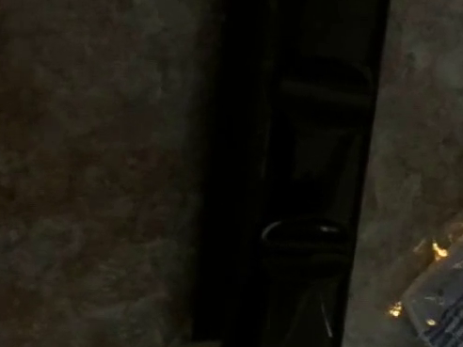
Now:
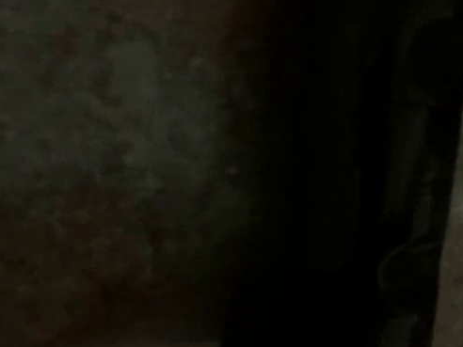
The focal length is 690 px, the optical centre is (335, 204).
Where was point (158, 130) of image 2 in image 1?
out of view
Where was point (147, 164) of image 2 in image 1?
[151, 6]
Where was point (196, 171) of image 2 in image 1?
[192, 15]
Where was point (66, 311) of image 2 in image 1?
[94, 114]
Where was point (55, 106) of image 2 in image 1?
out of view
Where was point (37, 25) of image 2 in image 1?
out of view
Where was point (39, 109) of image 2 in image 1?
out of view
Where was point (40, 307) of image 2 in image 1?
[75, 107]
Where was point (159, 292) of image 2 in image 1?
[167, 110]
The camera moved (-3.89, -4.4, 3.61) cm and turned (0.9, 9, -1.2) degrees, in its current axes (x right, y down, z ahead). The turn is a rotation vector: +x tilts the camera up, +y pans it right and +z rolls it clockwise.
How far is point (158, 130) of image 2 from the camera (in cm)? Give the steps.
Match in image 1: out of view, so can't triangulate
Estimated depth ≈ 14.2 cm
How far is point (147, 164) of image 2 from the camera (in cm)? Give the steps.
Match in image 1: (151, 6)
Lens distortion: small
Without the rotation = (151, 6) rotated by (-0.9, -9, 1.2) degrees = (34, 2)
Disparity in y = 2 − 164 = -162 px
Pixels from centre = 2 − 204 = -202 px
Depth = (focal length × move down − pixels from centre × move ahead) / disparity = (690 × (-4.4) − (-202) × 3.61) / (-162) = (-3036 − (-729.22)) / (-162) = -2306.78 / (-162) = 14.2 cm
